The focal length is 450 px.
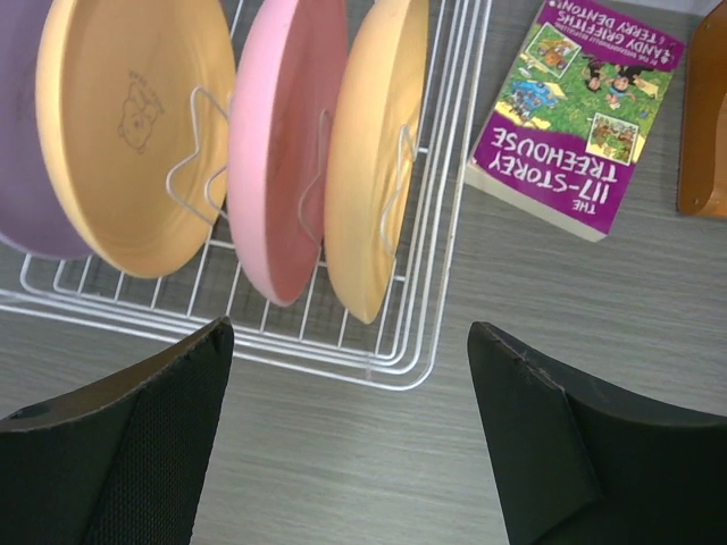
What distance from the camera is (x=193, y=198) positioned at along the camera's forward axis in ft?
1.11

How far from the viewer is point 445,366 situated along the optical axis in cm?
36.0

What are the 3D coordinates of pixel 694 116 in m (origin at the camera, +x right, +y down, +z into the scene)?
(0.286, -0.138, 0.382)

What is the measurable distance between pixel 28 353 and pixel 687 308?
544 millimetres

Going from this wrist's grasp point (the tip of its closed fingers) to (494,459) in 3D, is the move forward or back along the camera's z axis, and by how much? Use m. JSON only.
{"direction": "back", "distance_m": 0.026}

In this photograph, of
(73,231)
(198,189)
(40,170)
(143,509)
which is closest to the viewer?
(143,509)

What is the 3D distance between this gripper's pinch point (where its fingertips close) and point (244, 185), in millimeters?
87

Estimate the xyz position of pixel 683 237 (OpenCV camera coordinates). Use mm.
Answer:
(274, -32, 379)

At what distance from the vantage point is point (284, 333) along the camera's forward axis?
0.36m

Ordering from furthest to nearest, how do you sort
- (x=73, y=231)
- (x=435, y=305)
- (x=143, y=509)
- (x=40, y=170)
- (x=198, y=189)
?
(x=435, y=305) → (x=198, y=189) → (x=73, y=231) → (x=40, y=170) → (x=143, y=509)

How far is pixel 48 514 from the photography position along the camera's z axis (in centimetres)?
6.2

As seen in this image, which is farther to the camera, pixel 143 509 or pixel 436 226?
pixel 436 226

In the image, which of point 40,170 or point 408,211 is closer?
point 40,170

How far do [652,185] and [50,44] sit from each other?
1.428ft

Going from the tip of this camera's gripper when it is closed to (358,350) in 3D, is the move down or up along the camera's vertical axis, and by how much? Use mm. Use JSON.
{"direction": "down", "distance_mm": 42}

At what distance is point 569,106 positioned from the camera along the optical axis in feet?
1.22

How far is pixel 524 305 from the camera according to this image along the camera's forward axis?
1.210ft

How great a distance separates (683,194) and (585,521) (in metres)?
0.40

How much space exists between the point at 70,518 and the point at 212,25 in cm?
33.2

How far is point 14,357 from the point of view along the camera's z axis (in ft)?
1.17

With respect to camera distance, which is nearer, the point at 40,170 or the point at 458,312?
the point at 40,170

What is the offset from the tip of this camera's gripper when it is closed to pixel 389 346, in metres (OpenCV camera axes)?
(0.023, 0.040, 0.212)

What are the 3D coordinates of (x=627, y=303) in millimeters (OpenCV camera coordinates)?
(220, 24, 369)

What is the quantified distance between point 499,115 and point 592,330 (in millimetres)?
193

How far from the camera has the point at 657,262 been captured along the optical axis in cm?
37.5

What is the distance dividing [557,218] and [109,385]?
13.97 inches

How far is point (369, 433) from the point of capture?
350 mm
